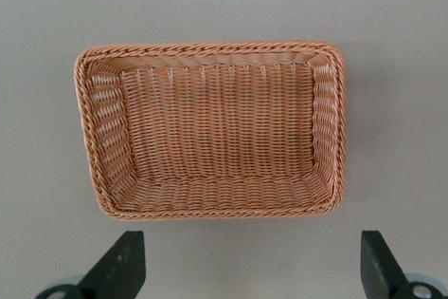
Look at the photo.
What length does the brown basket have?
roughly 341 millimeters
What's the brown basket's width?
roughly 238 millimeters
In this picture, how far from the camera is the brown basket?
roughly 539 millimeters
